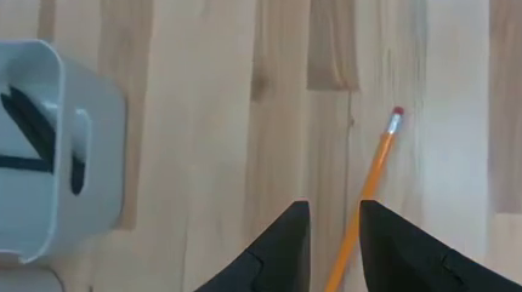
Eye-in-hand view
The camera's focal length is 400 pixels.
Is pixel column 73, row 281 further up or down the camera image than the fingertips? down
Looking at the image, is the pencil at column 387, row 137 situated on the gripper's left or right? right
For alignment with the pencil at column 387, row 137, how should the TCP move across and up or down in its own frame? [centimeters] 5.5 cm right, 3.9 cm down
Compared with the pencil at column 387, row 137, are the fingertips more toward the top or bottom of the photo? bottom
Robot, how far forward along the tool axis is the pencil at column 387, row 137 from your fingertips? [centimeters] 17.5 cm
